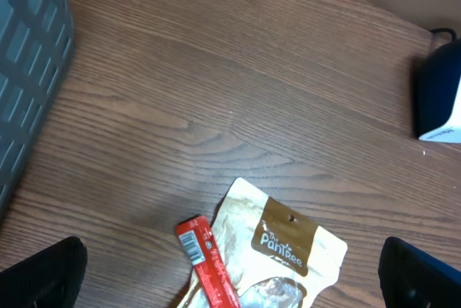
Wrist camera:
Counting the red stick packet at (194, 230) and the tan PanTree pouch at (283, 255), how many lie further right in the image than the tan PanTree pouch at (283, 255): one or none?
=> none
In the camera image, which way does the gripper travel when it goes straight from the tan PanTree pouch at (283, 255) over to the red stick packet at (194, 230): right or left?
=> left
